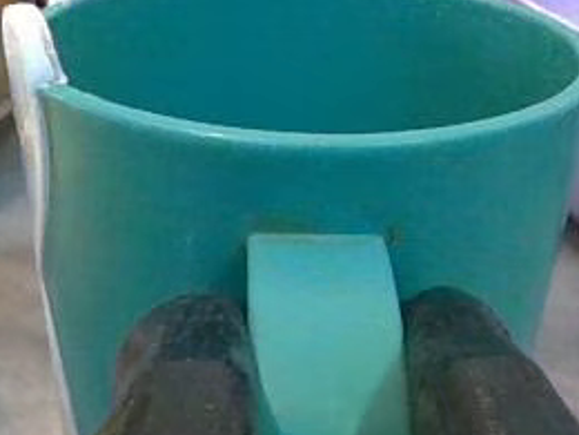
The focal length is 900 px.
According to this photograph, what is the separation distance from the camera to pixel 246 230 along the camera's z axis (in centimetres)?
10.1

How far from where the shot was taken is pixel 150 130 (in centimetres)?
9.9

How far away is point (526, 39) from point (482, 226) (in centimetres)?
6.1

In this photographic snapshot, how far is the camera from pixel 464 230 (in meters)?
0.106

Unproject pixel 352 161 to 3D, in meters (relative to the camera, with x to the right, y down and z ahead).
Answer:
(0.007, -0.006, 0.096)

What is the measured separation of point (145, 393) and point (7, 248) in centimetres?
21.2

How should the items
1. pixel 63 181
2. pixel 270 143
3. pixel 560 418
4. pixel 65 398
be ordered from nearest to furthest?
1. pixel 560 418
2. pixel 270 143
3. pixel 63 181
4. pixel 65 398

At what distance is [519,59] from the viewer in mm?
159

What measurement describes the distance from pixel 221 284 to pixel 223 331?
18mm

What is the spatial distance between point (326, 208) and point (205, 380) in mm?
30

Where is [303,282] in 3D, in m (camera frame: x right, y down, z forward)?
(0.002, 0.007, 0.092)

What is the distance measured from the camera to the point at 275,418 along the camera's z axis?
0.078 m

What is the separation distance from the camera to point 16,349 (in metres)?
0.228

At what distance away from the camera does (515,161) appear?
0.350ft

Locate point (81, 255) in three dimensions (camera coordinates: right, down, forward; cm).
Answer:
(-2.7, 0.5, 11.9)

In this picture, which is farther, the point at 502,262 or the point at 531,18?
the point at 531,18

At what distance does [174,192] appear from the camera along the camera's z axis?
0.333 feet

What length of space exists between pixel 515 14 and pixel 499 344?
0.093m

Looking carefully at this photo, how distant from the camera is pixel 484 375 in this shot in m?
0.074

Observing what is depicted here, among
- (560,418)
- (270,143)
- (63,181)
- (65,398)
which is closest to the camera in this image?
(560,418)

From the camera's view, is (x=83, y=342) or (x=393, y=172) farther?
(x=83, y=342)
